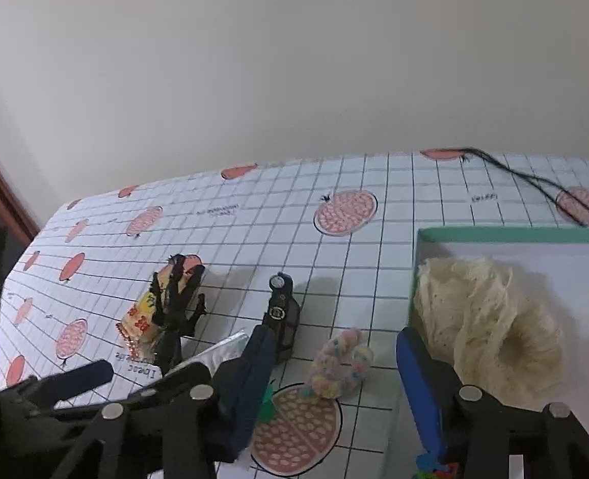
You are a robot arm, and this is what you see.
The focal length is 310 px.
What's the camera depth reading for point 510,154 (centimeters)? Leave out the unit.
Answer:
30.2
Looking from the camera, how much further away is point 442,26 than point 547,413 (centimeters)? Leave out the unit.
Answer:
24.3
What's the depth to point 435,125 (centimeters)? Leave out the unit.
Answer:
40.0
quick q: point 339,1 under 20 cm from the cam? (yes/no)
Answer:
no
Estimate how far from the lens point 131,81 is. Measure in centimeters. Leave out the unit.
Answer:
49.2
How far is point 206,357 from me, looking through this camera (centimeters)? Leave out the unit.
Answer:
19.5
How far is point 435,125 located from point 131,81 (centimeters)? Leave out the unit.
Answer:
54.9
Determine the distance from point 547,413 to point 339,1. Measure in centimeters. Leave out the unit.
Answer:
44.7
